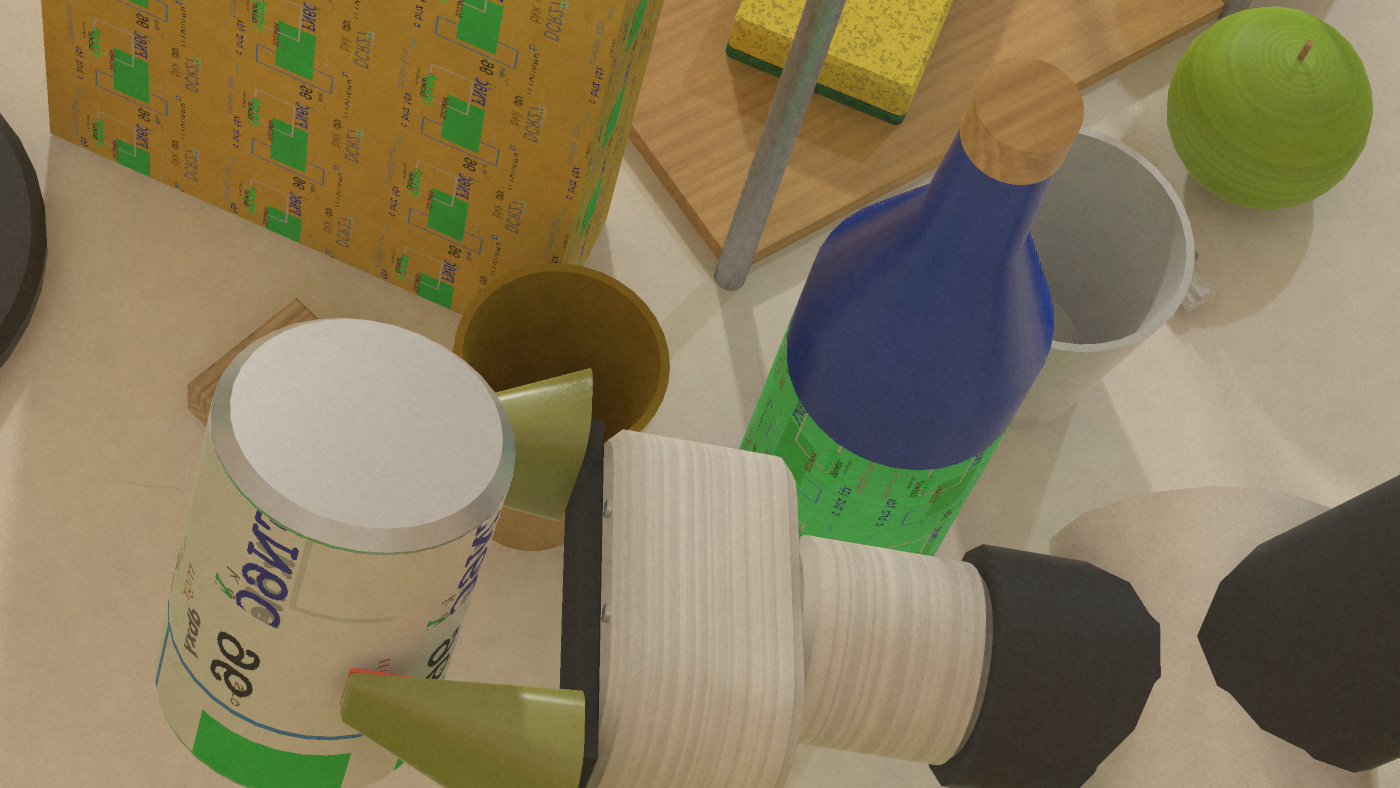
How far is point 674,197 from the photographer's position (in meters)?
1.111

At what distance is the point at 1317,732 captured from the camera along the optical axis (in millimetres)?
743

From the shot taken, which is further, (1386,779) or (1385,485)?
(1386,779)

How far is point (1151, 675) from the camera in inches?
29.85

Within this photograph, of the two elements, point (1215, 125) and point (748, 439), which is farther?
point (1215, 125)

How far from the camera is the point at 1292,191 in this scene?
43.75 inches

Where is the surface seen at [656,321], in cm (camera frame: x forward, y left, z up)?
(97.3, 1.4, 2.4)

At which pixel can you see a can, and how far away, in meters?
[326, 545], 0.687 meters

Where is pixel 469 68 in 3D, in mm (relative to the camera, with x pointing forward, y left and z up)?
(938, 73, 103)

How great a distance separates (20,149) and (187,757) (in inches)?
9.17

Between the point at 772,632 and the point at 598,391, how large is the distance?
296mm

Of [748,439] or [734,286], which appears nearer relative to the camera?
[748,439]

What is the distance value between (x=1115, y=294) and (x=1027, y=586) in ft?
1.108

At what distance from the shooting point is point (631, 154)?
3.669ft

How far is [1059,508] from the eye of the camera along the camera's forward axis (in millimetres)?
1080

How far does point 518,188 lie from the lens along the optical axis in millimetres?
987

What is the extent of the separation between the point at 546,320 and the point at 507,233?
0.036 meters

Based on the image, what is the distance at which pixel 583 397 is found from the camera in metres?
0.782
